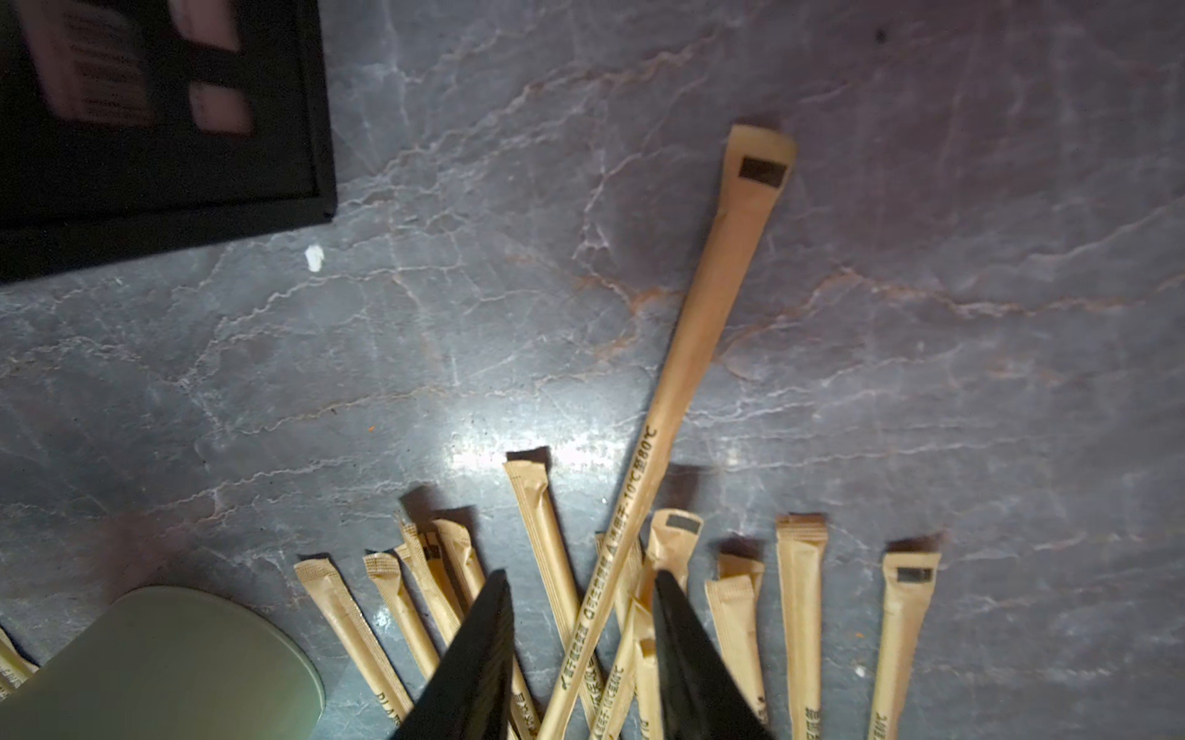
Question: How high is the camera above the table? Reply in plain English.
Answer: The camera is at 112 mm.

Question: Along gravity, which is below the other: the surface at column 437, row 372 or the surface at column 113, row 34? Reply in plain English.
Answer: The surface at column 437, row 372 is lower.

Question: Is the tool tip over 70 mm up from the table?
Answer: No.

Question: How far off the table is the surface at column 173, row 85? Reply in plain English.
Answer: Its height is 39 mm.

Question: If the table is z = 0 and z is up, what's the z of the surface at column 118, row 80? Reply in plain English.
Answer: It's 47 mm up.

